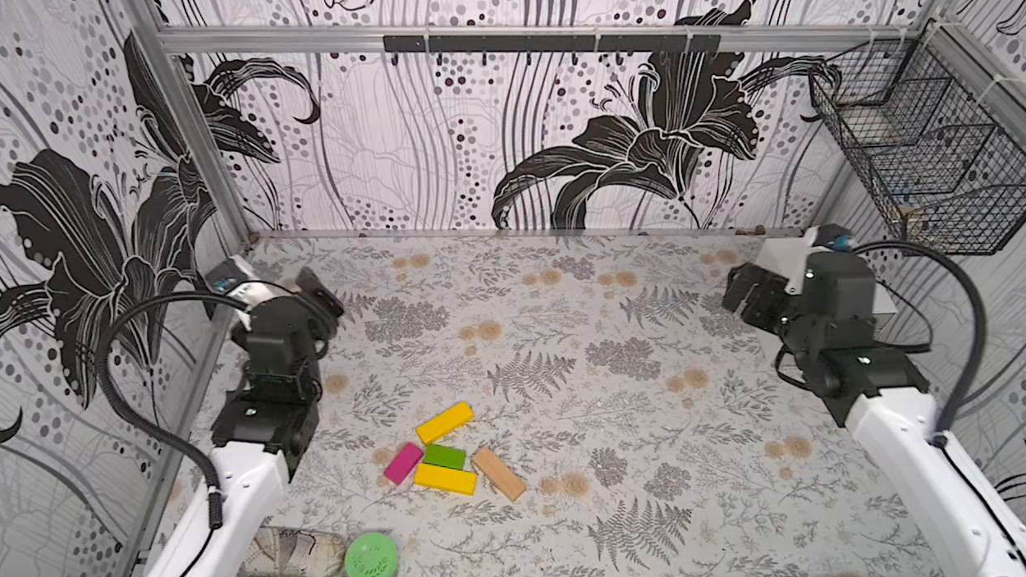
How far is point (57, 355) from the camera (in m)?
0.759
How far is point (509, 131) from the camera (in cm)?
110.3
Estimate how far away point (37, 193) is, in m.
0.714
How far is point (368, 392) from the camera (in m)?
1.010
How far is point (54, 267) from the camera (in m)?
0.749
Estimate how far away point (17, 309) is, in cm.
69.5
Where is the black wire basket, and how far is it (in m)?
(940, 147), 0.908 m
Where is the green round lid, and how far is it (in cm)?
(371, 560), 79.1 cm
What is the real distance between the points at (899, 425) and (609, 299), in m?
0.642
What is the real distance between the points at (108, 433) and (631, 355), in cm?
81.9
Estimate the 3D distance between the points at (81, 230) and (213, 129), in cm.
35.5
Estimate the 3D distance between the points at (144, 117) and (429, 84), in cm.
45.3
